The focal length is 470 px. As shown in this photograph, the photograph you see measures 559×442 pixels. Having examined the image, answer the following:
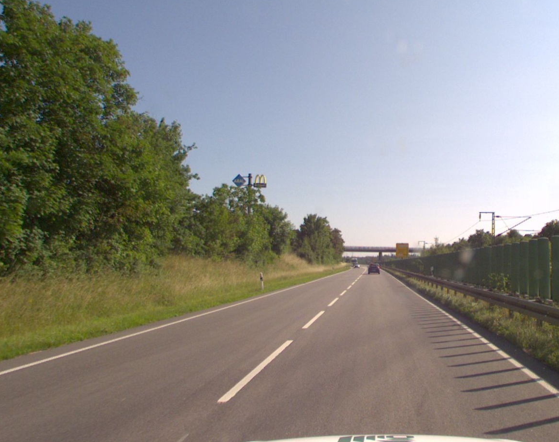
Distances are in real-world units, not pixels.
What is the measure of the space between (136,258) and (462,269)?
13.5 m

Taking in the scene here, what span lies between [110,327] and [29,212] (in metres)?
5.12

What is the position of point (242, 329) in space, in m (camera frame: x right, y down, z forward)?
(-0.80, 2.66, 11.72)

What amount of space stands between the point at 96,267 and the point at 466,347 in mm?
14690

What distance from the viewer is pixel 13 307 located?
1303 cm

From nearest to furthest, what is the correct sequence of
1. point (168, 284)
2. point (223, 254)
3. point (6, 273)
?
point (6, 273) < point (168, 284) < point (223, 254)

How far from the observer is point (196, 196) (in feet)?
100

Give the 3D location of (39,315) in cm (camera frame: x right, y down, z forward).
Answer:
(-597, 246, 1333)

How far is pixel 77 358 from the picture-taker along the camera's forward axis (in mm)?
8815

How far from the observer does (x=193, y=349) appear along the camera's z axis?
916 cm

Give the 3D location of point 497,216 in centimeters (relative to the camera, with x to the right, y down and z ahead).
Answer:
(2306, -57, 4617)

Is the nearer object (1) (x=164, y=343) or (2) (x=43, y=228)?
(1) (x=164, y=343)

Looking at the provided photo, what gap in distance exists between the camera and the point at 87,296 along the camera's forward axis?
651 inches

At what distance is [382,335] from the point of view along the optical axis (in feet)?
31.8

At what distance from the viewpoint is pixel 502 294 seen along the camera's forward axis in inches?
451

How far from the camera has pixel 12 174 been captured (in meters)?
16.1

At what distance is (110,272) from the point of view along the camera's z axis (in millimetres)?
19498

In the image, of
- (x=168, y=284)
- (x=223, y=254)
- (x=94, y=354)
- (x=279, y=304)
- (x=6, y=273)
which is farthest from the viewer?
(x=223, y=254)

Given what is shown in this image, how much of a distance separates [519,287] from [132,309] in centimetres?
1251

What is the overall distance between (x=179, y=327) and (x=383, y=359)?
6965mm

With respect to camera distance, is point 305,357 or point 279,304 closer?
point 305,357

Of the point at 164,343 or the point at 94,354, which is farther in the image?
the point at 164,343

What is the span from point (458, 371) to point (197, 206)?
2612 cm
